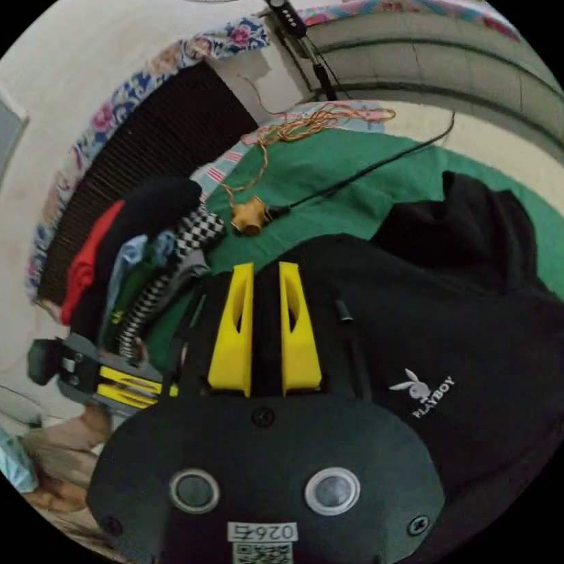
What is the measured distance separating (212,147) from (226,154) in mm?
166

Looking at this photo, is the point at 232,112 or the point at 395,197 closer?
the point at 395,197

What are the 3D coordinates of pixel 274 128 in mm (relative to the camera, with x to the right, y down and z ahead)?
(-26, -667, 681)

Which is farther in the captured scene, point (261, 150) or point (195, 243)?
point (261, 150)

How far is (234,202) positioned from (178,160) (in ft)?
2.08

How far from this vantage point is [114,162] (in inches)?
24.65

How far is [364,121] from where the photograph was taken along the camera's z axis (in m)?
0.44

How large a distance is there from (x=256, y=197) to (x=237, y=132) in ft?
2.64

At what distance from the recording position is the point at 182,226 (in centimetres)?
44.5

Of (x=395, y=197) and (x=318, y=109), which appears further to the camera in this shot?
(x=318, y=109)

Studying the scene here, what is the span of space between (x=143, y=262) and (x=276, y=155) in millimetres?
543

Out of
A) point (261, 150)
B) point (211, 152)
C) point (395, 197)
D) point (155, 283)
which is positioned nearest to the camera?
point (395, 197)

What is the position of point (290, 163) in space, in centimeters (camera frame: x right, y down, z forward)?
(3.0, -36.1, 52.4)

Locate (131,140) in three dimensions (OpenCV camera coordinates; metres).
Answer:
(-0.754, -0.704, 0.615)

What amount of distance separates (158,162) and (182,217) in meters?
0.71

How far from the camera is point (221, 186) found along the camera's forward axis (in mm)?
671

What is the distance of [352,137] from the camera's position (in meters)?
0.43

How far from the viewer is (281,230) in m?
0.45

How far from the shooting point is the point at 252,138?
762 millimetres

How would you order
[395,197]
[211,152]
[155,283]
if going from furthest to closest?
[211,152], [155,283], [395,197]

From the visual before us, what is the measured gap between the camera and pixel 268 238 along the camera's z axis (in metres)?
0.47

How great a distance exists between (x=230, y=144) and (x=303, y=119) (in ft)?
1.84

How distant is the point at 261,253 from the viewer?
45.6 centimetres
